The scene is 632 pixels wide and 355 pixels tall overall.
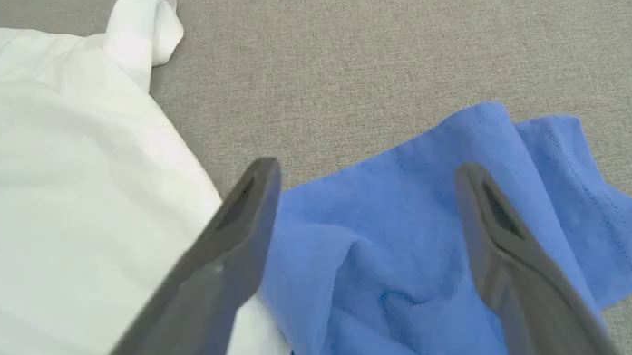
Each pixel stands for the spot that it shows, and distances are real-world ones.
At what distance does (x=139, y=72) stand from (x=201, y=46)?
4.5cm

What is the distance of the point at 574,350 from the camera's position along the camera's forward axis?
0.063 metres

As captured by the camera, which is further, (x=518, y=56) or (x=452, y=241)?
(x=518, y=56)

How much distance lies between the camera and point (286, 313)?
0.621ft

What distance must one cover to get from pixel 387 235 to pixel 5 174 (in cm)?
22.4

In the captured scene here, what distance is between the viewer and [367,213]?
0.720 feet

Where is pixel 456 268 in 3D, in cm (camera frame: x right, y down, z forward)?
(6.5, 4.2, 20.8)

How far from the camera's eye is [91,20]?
1.131ft

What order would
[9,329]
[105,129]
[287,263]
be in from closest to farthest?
[287,263], [9,329], [105,129]

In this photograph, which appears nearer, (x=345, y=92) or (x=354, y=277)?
(x=354, y=277)

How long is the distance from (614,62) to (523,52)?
54mm

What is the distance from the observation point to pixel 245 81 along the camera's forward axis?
285 millimetres

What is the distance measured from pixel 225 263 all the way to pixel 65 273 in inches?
7.71

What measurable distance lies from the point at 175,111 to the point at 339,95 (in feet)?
0.335

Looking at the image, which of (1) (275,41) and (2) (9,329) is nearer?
(2) (9,329)

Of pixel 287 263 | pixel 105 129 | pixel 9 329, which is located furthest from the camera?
pixel 105 129

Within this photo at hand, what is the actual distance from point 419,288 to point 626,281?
0.093 m

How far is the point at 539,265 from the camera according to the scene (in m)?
0.076

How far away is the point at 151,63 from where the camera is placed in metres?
0.293

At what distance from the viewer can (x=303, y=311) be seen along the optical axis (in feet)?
0.606

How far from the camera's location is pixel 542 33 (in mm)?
269

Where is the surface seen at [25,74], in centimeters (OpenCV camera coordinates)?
(-19.5, -6.9, 30.8)

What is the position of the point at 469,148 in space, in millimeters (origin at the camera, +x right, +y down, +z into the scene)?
(71, -13, 202)
